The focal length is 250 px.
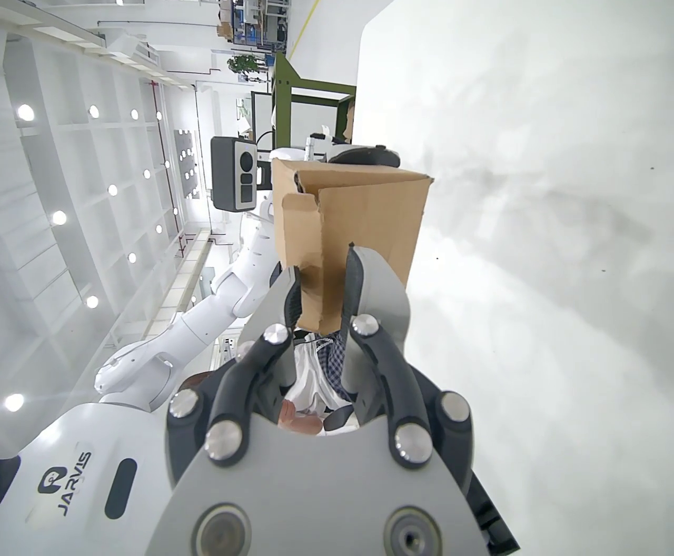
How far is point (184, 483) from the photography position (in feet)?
0.16

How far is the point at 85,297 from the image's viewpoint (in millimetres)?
3716

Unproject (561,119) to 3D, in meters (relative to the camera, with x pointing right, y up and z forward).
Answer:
(0.188, 0.118, 0.183)

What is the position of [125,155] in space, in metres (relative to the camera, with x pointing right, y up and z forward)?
(-3.843, 2.086, 4.530)

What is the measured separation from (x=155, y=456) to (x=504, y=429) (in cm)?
45.4

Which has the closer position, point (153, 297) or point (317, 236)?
point (317, 236)

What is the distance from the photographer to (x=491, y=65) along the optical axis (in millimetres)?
238

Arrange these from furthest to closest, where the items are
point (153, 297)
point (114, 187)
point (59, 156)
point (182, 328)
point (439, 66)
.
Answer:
point (153, 297) > point (114, 187) > point (59, 156) > point (182, 328) > point (439, 66)

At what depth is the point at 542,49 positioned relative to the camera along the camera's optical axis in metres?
0.19

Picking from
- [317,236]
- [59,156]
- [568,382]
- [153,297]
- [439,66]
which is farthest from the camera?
[153,297]

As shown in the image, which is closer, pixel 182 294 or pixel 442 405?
pixel 442 405

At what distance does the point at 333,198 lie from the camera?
0.12 metres

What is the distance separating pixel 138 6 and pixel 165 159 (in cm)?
310.5

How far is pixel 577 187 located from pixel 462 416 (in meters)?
0.22

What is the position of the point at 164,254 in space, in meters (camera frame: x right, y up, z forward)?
(-3.783, 0.262, 5.650)

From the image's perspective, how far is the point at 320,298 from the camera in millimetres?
139

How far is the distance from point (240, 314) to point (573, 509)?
54.3 centimetres

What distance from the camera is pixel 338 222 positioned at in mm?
126

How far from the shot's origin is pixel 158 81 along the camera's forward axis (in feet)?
16.92

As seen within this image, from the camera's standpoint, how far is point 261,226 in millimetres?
419

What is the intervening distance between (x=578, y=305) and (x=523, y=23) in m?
0.25

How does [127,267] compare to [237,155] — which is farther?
[127,267]

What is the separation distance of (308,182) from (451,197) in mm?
260
